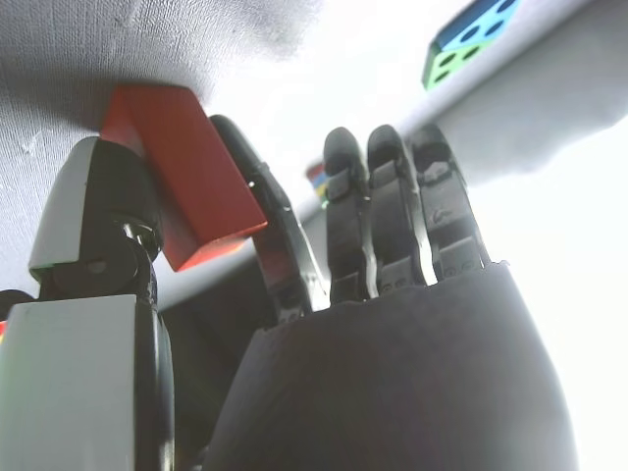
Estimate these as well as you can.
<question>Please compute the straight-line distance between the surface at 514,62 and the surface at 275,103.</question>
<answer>25.5 cm</answer>
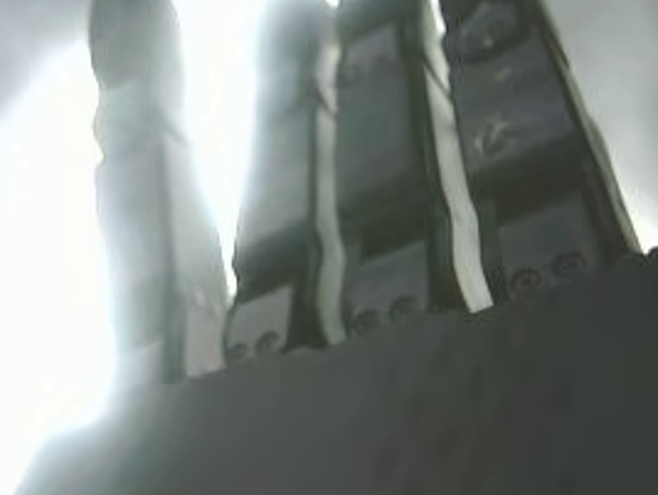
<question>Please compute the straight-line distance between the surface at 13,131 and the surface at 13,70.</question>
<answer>3.1 cm</answer>
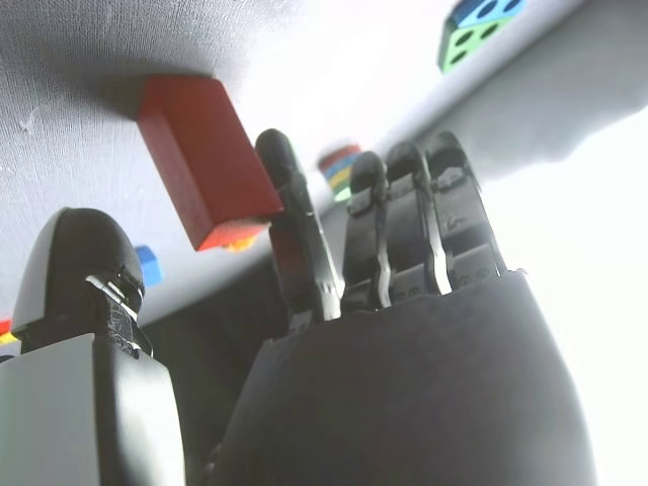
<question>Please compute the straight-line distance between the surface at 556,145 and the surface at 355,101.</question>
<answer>19.6 cm</answer>
